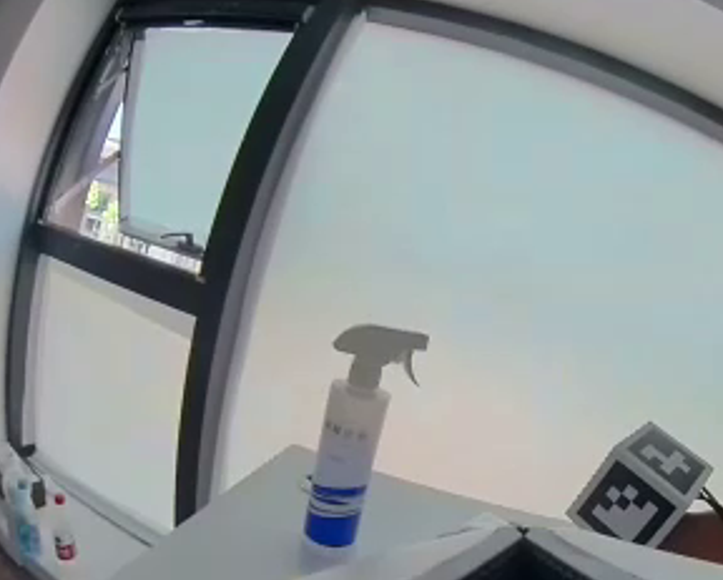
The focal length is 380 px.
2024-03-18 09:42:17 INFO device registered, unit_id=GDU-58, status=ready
Prompt: Compute the norm of the vector from the spray bottle @ <342, 440> to point <455, 51>. Report lengths in inches. Tell me briefly.
Response: About 38.5 inches apart.

Prompt: i need the depth for point <546, 224>
Report lengths in inches. Answer in a sentence.
Response: It's about 32.0 inches away.

Prompt: Quick one: the spray bottle @ <342, 440> nearer the lens than point <505, 395>? Answer yes or no.
Response: Yes

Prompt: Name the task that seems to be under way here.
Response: Possibly picking up a spray bottle

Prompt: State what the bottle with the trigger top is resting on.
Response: The bottle is standing on a flat grey surface in front of the window.

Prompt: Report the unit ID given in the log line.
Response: The unit ID is GDU-58.

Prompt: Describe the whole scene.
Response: A white and blue spray bottle with a grey trigger top stands on a grey surface in front of large frosted windows with dark frames. One upper window pane is tilted open, and a few small bottles sit at the lower left. At the lower right is a cube with black and white marker patterns.

